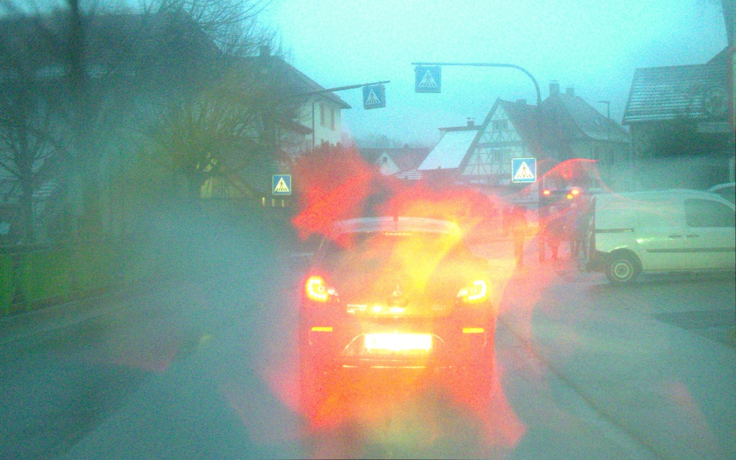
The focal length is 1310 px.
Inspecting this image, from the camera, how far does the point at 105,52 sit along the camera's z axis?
972 inches

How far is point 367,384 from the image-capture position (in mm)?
9989

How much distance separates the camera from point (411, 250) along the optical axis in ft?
33.4

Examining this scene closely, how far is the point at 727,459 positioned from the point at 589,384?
3659 mm

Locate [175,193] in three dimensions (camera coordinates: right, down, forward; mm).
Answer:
(-7892, -1328, 54511)

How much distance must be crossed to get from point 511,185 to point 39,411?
105 feet

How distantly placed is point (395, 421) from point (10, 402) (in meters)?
3.05

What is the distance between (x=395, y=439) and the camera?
9779 mm

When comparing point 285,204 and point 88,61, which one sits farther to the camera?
point 285,204

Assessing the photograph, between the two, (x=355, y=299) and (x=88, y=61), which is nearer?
(x=355, y=299)

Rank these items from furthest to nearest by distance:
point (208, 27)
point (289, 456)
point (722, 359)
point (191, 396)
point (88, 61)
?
point (208, 27), point (88, 61), point (722, 359), point (191, 396), point (289, 456)

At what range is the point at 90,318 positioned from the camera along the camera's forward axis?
61.8 ft

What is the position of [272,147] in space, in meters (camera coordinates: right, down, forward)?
(-3.58, -2.96, 50.48)

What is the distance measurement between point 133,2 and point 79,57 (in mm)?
3168

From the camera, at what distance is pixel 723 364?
12.6m

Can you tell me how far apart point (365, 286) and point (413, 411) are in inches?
40.0

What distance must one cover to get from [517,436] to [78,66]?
1910 centimetres

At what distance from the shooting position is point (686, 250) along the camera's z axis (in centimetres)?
2465

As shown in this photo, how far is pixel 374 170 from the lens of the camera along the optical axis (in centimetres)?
6036

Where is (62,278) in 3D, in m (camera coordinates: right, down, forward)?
(-4.57, 0.80, 19.78)

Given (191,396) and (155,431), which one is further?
(191,396)

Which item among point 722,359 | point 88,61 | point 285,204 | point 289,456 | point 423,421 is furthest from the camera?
point 285,204

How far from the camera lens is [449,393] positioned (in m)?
10.0
